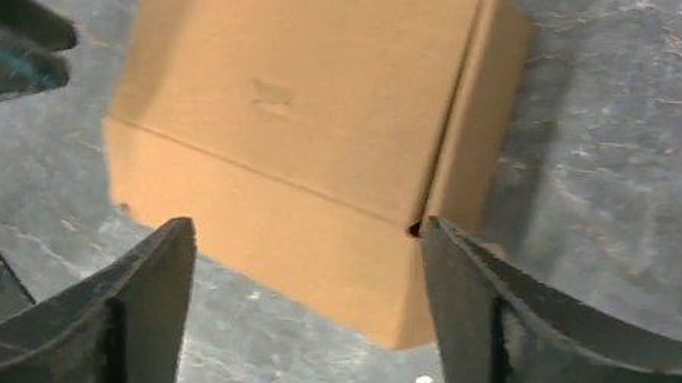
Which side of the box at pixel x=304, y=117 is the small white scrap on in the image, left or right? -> right
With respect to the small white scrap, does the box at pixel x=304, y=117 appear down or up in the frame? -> up
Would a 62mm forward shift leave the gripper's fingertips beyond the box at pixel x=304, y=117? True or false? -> false
